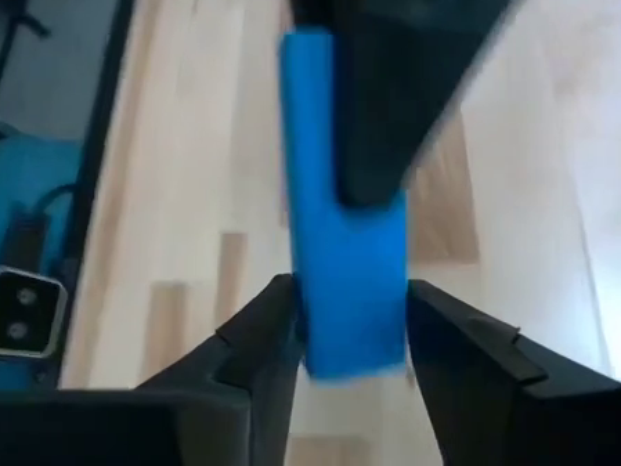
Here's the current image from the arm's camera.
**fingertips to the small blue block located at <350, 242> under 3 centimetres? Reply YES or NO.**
YES.

